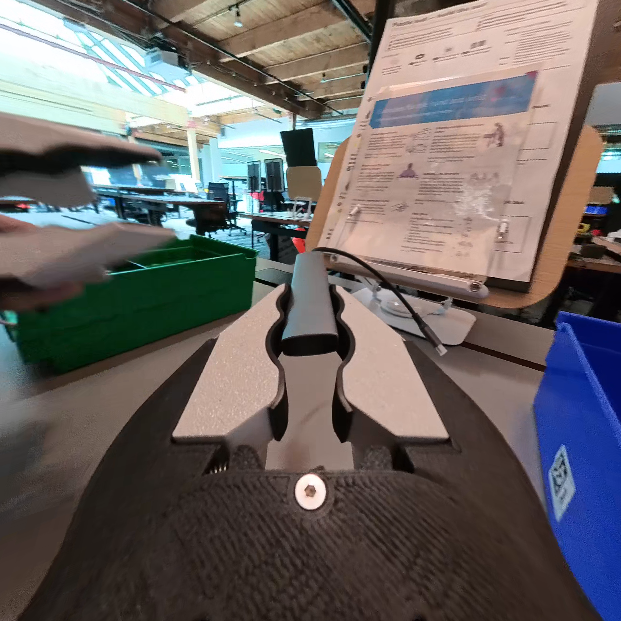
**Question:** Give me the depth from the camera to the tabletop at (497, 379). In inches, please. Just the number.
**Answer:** 12.5

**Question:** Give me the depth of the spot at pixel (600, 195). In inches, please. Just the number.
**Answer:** 146.1

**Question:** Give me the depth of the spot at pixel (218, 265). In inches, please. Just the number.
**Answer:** 14.8

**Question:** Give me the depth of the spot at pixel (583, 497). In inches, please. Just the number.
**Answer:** 5.5

